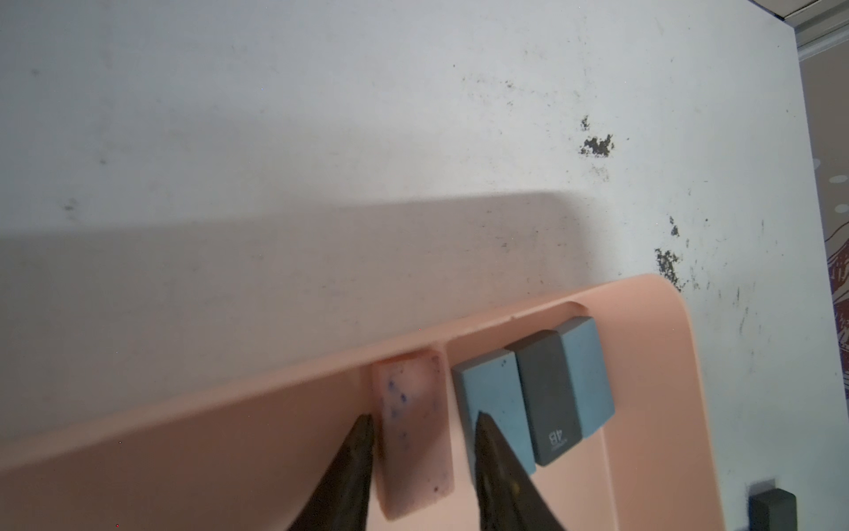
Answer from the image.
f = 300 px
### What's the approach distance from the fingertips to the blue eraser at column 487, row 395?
0.6 inches

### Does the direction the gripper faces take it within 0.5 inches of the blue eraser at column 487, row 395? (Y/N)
N

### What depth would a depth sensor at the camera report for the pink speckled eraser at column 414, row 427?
3.9 inches

